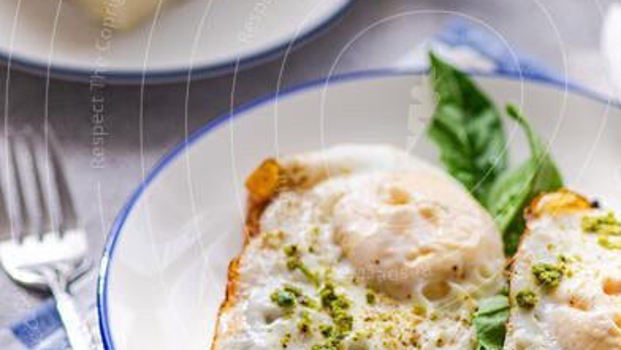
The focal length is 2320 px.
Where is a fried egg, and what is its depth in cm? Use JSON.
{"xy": [349, 308], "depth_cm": 65.4}
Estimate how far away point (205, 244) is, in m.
0.701
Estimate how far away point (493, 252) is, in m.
0.669
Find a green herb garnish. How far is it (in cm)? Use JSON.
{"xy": [466, 129], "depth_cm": 72.6}
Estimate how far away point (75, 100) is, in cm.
79.5
